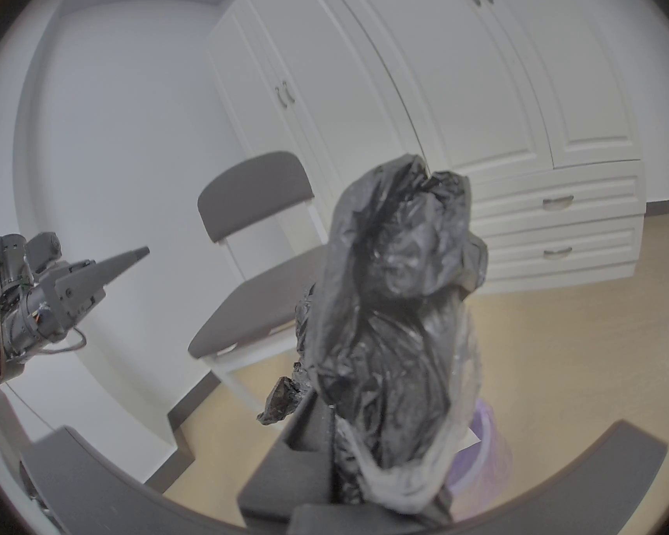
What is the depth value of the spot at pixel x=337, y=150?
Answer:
The depth is 71.4 cm.
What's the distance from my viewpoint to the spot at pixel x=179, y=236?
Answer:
84.4 cm or so.
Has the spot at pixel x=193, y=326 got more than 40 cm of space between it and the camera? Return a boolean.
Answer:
true
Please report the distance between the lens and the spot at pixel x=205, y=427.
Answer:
I'd estimate 64.1 cm.
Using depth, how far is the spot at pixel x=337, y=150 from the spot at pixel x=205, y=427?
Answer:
128.0 cm or so.
